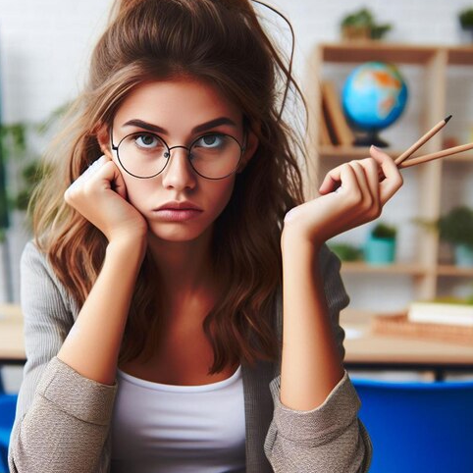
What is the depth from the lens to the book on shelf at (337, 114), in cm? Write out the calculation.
Opposite edges: (322, 82), (347, 147)
Real size across the view ≈ 38.8 cm
Size in the image = √((347 − 322)² + (147 − 82)²) = 70 px
Focal length ≈ 750 px
Distance from the camera = focal length × real size ÷ size in the image = 750 × 38.8 ÷ 70 = 415.7 cm
